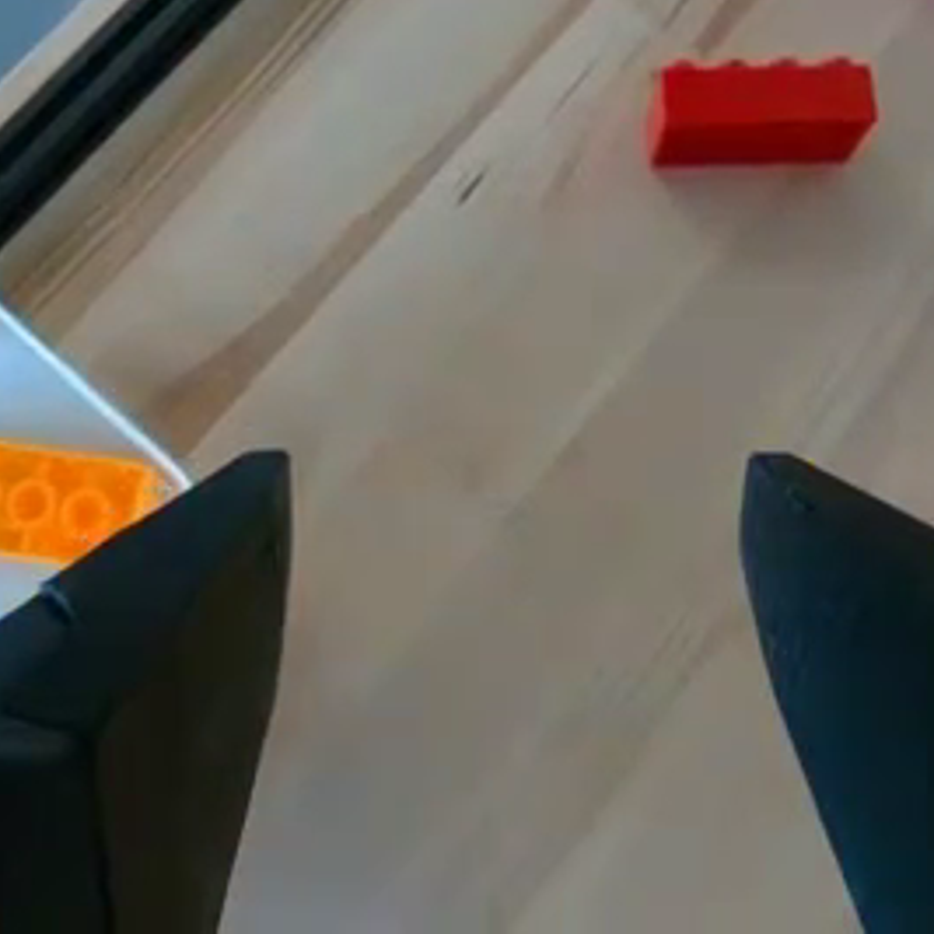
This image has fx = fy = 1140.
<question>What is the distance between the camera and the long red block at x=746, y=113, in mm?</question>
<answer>~339 mm</answer>
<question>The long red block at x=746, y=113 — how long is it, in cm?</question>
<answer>~6.6 cm</answer>
